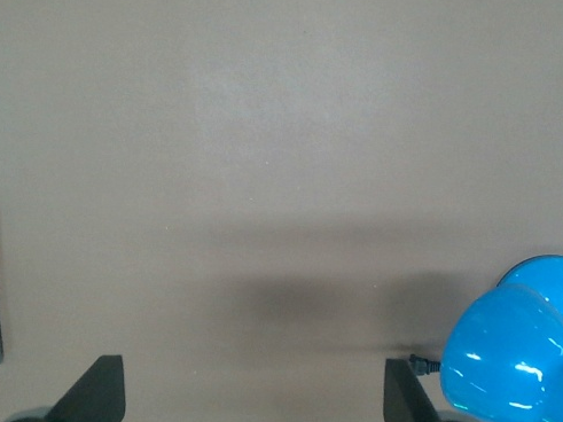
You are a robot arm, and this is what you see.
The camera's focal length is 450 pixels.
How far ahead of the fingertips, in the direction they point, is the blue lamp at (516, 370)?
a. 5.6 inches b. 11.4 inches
a. 5.6 inches

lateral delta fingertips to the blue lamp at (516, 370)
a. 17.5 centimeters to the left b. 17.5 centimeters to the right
b. 17.5 centimeters to the right

